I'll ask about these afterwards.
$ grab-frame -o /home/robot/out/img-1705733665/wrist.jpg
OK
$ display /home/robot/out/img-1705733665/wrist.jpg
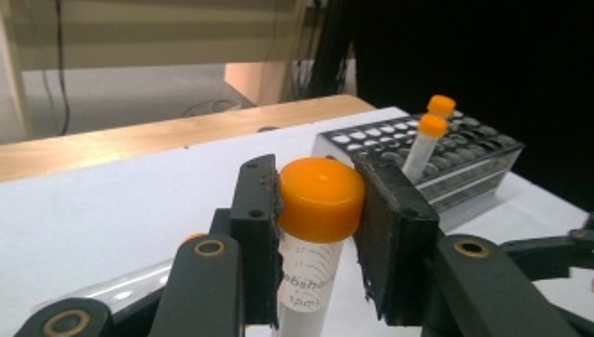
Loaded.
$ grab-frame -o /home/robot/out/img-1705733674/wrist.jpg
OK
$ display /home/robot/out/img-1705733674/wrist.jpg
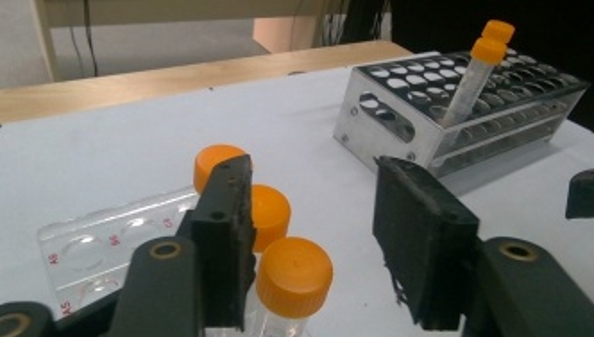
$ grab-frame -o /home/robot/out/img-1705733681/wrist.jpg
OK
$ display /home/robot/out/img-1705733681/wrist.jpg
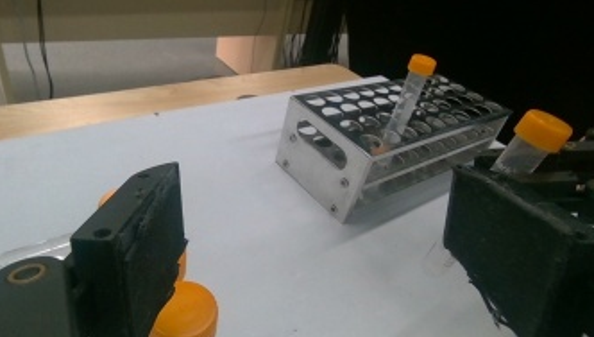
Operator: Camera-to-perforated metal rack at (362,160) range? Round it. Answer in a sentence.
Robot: The perforated metal rack at (362,160) has a depth from the camera of 0.31 meters.
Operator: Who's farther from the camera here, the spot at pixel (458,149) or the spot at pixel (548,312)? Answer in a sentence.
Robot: For the spot at pixel (458,149) versus the spot at pixel (548,312), the deeper object is the spot at pixel (458,149).
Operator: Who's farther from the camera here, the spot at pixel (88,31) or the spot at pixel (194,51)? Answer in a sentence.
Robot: Comparing the spot at pixel (194,51) and the spot at pixel (88,31), the more distant object is the spot at pixel (194,51).
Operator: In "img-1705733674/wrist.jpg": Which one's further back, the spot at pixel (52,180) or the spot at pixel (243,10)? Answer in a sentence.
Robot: Depth comparison of the spot at pixel (52,180) and the spot at pixel (243,10): the farther is the spot at pixel (243,10).
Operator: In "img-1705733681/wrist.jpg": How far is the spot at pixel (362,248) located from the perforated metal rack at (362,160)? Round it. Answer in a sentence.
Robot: A string stretched from the spot at pixel (362,248) to the perforated metal rack at (362,160) would measure 0.07 meters.
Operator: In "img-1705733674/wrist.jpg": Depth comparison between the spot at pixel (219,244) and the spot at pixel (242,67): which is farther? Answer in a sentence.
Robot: Of the two, the spot at pixel (219,244) and the spot at pixel (242,67), the farther is the spot at pixel (242,67).
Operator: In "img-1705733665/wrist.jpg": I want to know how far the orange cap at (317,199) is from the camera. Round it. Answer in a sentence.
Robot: From the lens, the orange cap at (317,199) is about 0.10 meters away.
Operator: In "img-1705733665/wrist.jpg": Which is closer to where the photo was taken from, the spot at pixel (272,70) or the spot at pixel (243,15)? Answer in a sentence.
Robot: Of the spot at pixel (272,70) and the spot at pixel (243,15), nearest the camera position is the spot at pixel (243,15).
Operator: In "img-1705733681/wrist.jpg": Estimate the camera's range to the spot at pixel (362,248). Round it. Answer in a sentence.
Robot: The distance between the lens and the spot at pixel (362,248) is 0.32 meters.
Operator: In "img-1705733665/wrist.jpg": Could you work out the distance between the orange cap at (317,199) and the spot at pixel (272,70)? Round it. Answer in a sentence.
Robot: The orange cap at (317,199) and the spot at pixel (272,70) are 1.87 meters apart.
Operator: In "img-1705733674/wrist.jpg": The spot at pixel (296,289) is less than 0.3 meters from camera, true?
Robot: yes
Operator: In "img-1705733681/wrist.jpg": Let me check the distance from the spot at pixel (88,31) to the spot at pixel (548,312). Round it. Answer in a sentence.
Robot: Between the spot at pixel (88,31) and the spot at pixel (548,312), the distance is 1.62 meters.
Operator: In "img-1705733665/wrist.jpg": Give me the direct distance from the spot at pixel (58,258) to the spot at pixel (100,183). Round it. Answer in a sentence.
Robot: The estimated distance from the spot at pixel (100,183) to the spot at pixel (58,258) is 0.10 meters.
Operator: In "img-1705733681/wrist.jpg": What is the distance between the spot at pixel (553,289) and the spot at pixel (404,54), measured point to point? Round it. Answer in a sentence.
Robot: The direct distance between the spot at pixel (553,289) and the spot at pixel (404,54) works out to 1.38 meters.
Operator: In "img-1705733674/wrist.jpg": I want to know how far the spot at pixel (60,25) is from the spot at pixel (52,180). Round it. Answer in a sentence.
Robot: The straight-line distance between the spot at pixel (60,25) and the spot at pixel (52,180) is 1.28 meters.
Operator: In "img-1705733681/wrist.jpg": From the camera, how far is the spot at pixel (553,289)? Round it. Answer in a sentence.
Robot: The distance from the camera to the spot at pixel (553,289) is 0.07 meters.
